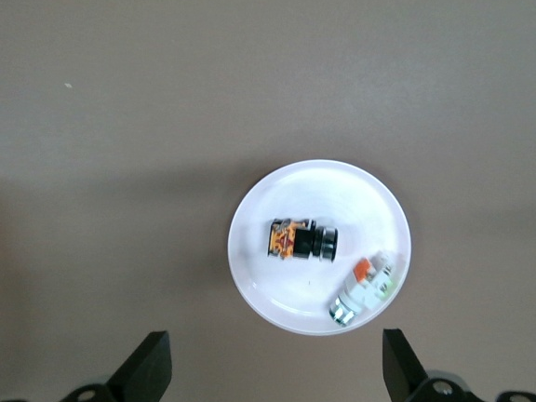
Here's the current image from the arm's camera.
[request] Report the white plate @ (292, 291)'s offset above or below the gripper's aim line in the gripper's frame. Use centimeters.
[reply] It's 6.0 cm down in the gripper's frame.
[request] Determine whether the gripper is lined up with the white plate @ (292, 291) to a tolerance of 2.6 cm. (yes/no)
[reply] no
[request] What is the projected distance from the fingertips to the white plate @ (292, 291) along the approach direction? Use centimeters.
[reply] That'd be 22.1 cm.
